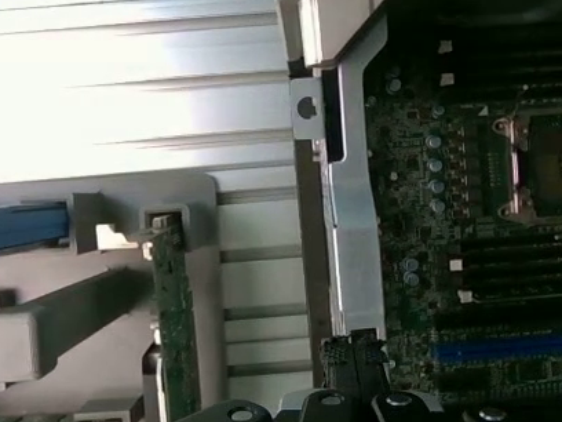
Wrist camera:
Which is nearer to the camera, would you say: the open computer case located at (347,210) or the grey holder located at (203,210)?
the open computer case
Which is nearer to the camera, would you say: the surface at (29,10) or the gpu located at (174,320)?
the gpu located at (174,320)
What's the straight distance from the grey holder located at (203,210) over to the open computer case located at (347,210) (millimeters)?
~181 millimetres
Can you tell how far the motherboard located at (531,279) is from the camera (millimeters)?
~340 millimetres
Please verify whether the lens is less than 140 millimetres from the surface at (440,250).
no
